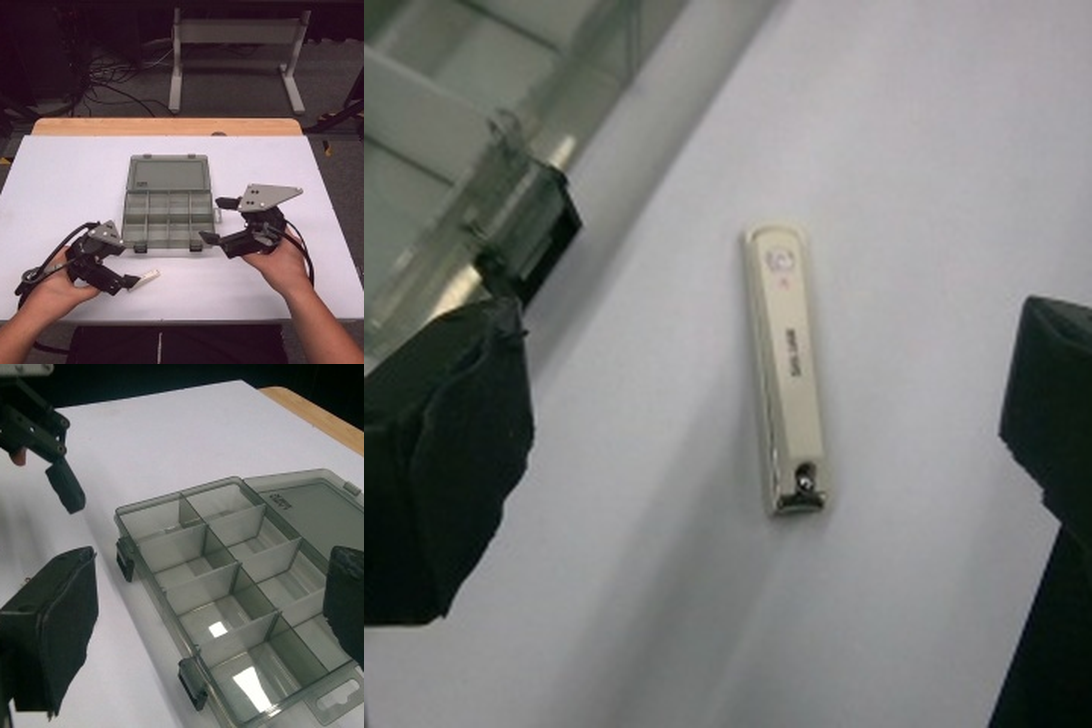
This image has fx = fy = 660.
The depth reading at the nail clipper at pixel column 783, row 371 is 153 mm.
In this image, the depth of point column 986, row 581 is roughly 153 mm.
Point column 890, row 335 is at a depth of 166 mm.
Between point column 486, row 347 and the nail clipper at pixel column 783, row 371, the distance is 84 mm.
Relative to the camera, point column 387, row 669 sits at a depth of 132 mm.
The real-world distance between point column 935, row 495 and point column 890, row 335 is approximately 41 mm.
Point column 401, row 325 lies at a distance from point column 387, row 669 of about 71 mm.
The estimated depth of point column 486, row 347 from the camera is 81 mm.
